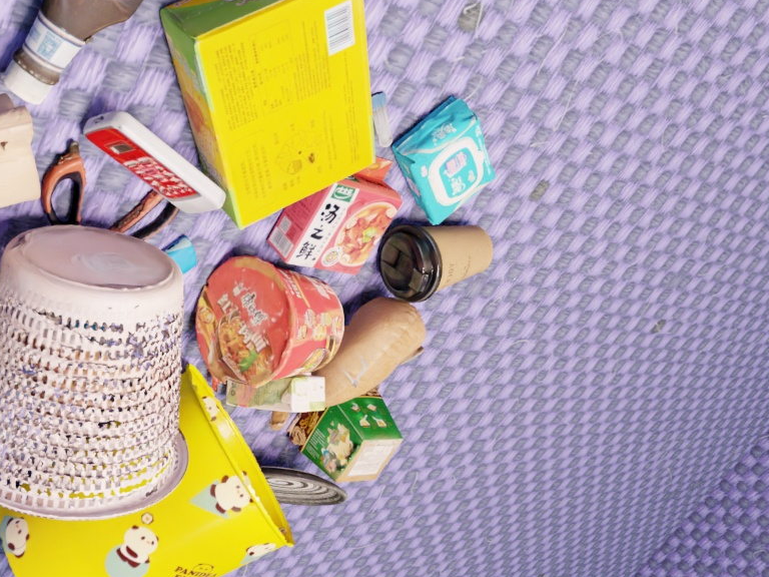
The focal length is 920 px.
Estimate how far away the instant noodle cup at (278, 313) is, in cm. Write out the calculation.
Edge pixels: (195, 320), (344, 320)
Physical size across the line of sight ~ 15.9 cm
Apparent size = 344 - 195 = 149 px
Depth = focal length * physical size / apparent size = 920 * 15.9 / 149 = 98.2 cm
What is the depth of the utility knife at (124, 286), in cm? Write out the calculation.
Edge pixels: (116, 232), (116, 364)
Physical size across the line of sight ~ 13.2 cm
Apparent size = 364 - 232 = 132 px
Depth = focal length * physical size / apparent size = 920 * 13.2 / 132 = 92.0 cm
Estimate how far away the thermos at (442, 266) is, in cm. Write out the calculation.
Edge pixels: (377, 263), (491, 263)
Physical size across the line of sight ~ 13.5 cm
Apparent size = 491 - 377 = 114 px
Depth = focal length * physical size / apparent size = 920 * 13.5 / 114 = 108.9 cm
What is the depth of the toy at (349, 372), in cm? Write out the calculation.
Edge pixels: (273, 428), (415, 308)
Physical size across the line of sight ~ 22.3 cm
Apparent size = sqrt((415 - 273)**2 + (428 - 308)**2) = 186 px
Depth = focal length * physical size / apparent size = 920 * 22.3 / 186 = 110.3 cm
